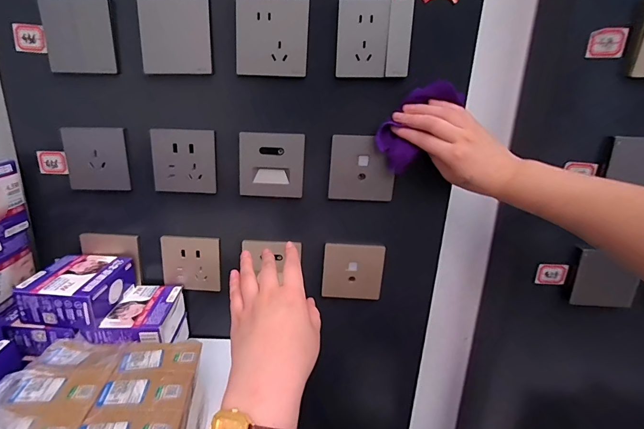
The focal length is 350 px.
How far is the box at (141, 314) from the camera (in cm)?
48.0
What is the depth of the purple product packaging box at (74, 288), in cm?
46.9
